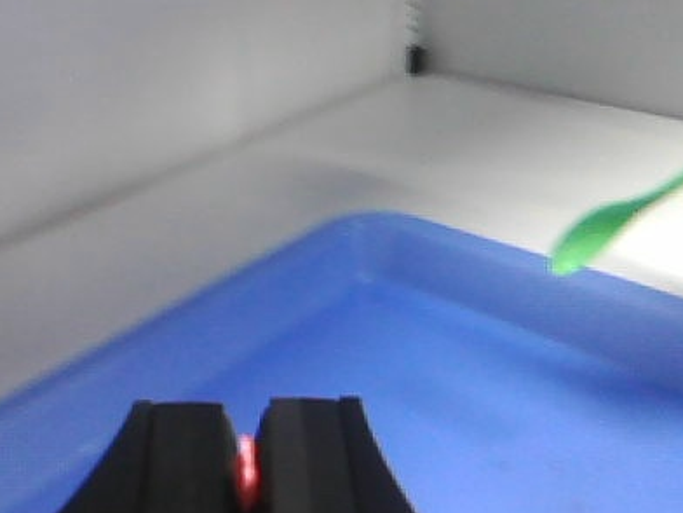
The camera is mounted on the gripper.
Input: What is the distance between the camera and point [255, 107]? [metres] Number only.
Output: 0.65
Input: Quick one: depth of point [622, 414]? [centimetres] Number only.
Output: 36
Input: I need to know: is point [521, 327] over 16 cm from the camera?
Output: Yes
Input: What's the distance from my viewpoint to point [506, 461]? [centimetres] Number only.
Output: 33
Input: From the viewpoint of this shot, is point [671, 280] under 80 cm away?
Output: Yes
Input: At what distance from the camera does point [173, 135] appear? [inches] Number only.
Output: 23
